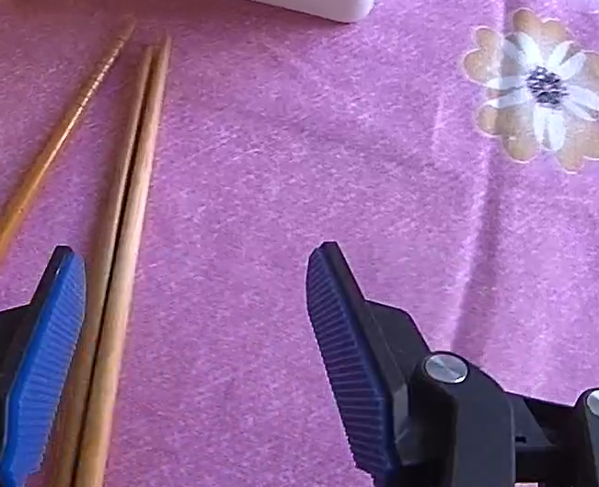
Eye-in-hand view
Q1. need distance the point at (550, 290) to the point at (461, 100)
Measure in cm. Answer in a sentence.
A1. It's about 7.1 cm.

Q2. Does the point at (458, 372) appear deeper in the image than the point at (461, 100)? (Y/N)
A2. N.

Q3. I'd like to know the distance between the point at (85, 202) and the point at (328, 437). Measure in cm. Tell me briefly.
A3. Roughly 10.7 cm.

Q4. Judging from the image, how far is the point at (356, 385) from the point at (458, 372) (cm)? Tell me briefly.
A4. About 1.7 cm.

Q5. Which is closest to the camera between the point at (356, 385) and the point at (550, 290)? Tell me briefly.
A5. The point at (356, 385), by the look of it.

Q6. If I'm looking through this camera, how far away is the point at (328, 437) (cm)? Tell me briefly.
A6. 15.7 cm.

